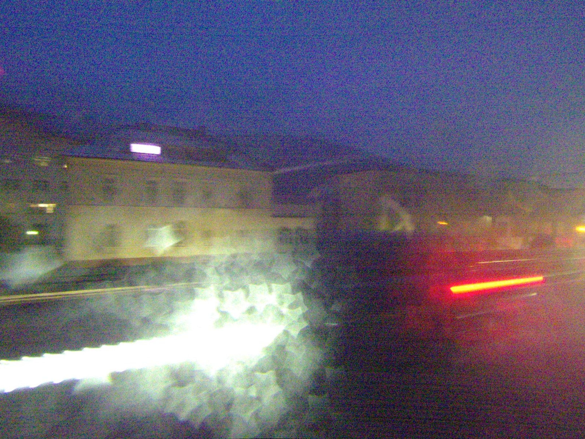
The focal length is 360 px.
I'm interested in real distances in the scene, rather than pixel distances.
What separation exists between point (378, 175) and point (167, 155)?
28714 mm

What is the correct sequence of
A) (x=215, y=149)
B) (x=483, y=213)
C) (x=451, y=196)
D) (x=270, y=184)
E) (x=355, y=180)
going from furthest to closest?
(x=483, y=213)
(x=451, y=196)
(x=355, y=180)
(x=270, y=184)
(x=215, y=149)

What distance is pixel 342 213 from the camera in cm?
5601

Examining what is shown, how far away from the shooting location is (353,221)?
53.8 meters

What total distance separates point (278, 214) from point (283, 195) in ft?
72.8

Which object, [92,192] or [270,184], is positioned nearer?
[92,192]

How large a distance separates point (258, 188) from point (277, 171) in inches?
112

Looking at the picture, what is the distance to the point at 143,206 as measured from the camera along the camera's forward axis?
110 ft

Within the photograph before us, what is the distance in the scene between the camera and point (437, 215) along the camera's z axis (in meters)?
56.9

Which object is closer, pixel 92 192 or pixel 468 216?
pixel 92 192

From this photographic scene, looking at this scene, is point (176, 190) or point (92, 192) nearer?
point (92, 192)

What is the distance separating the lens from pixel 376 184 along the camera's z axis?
50.3 m

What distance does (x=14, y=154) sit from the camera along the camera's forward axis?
204 feet

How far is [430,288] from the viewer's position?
326 centimetres

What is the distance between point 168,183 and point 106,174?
557cm

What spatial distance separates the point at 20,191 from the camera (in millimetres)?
62592

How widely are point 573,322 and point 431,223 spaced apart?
2112 inches

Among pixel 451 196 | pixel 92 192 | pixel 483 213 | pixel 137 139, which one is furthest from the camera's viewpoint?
pixel 483 213

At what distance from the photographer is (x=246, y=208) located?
39.3 m

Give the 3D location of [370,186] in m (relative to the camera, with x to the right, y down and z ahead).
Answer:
(10.89, -4.43, 50.83)

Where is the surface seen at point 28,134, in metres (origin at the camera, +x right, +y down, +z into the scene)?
(-47.46, -14.63, 62.42)

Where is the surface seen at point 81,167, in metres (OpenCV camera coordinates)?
(-18.61, -4.44, 30.84)

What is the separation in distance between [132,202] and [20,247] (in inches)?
373
